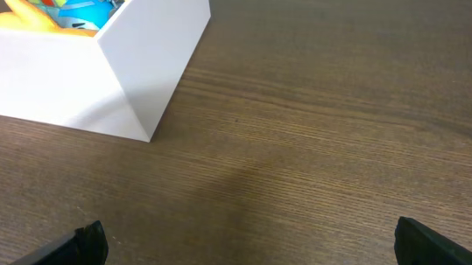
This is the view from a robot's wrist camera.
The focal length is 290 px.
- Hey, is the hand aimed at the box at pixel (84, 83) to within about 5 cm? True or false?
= false
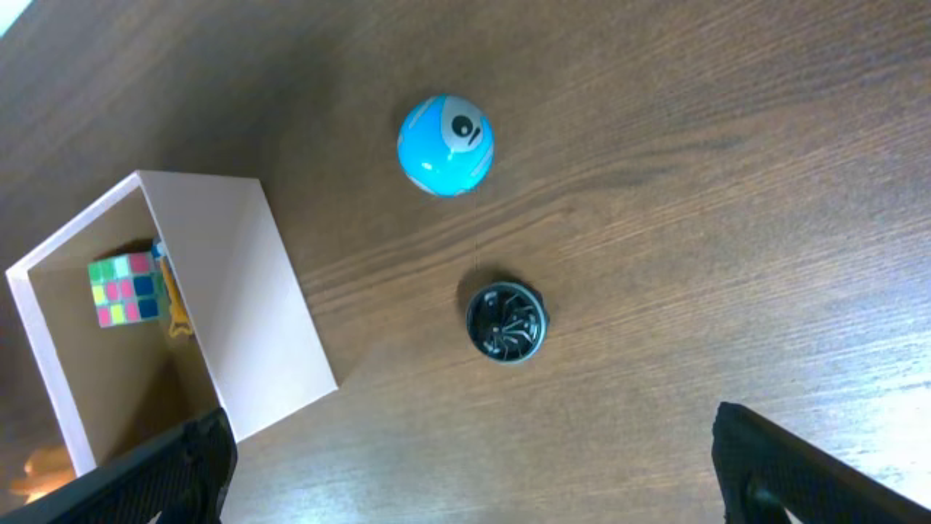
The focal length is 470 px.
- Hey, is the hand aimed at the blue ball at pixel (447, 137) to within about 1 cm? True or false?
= false
